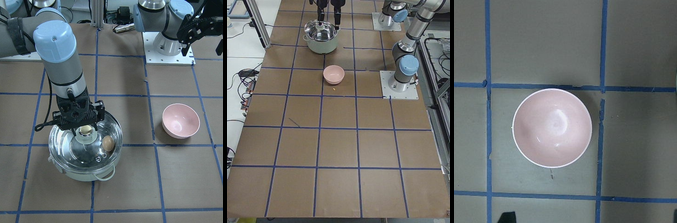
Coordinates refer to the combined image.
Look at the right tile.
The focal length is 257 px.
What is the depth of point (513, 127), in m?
0.477
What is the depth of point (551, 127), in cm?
53.8
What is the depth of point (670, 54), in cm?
52.3
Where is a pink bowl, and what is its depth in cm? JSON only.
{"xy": [552, 128], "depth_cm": 53.8}
